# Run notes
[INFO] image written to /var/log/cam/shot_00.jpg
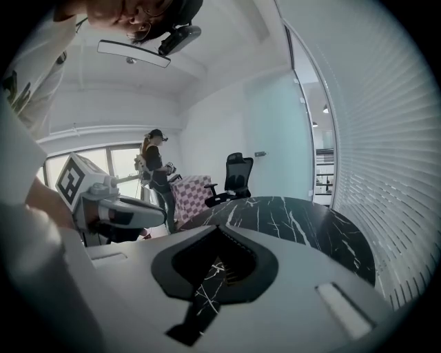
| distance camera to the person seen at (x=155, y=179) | 1.4 m |
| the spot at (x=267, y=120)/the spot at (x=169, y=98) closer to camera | The spot at (x=267, y=120) |
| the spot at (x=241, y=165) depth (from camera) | 1.6 m |
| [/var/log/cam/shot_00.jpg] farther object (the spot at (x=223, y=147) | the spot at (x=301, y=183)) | The spot at (x=223, y=147) |
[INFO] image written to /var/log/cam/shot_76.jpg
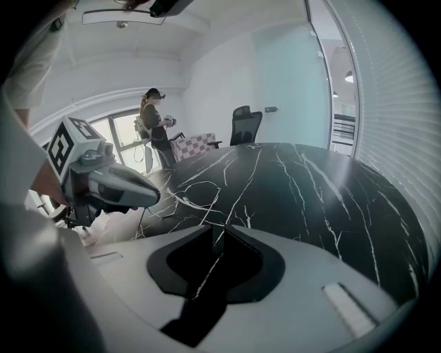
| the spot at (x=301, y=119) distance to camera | 1.1 m |
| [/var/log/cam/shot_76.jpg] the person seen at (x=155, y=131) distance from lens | 1.3 m |
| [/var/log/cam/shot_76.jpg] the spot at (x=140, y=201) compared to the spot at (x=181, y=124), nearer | The spot at (x=140, y=201) |
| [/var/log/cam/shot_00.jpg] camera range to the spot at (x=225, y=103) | 1.9 m |
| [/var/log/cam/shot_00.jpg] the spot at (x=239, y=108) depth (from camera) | 1.7 m |
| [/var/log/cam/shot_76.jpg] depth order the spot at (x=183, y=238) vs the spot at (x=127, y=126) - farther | The spot at (x=127, y=126) |
